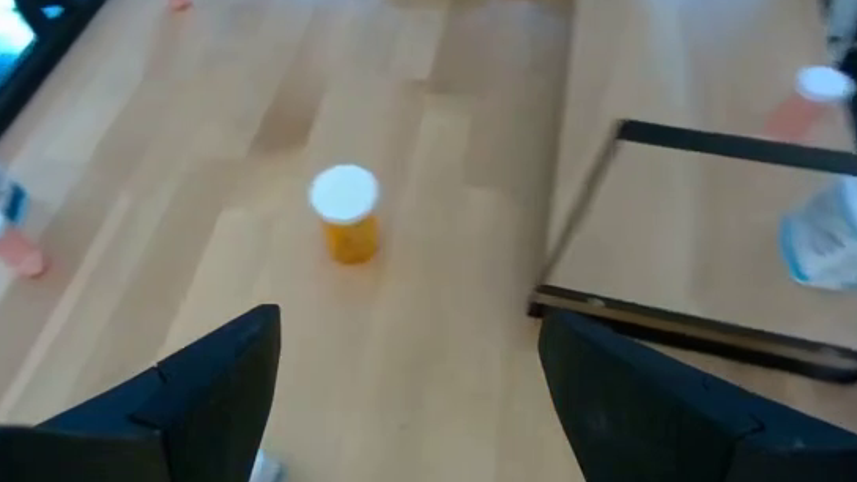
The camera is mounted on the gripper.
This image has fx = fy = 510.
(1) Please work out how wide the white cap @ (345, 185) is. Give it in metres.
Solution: Something like 0.045 metres.
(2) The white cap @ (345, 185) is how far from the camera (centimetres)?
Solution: 34.0 centimetres or so.
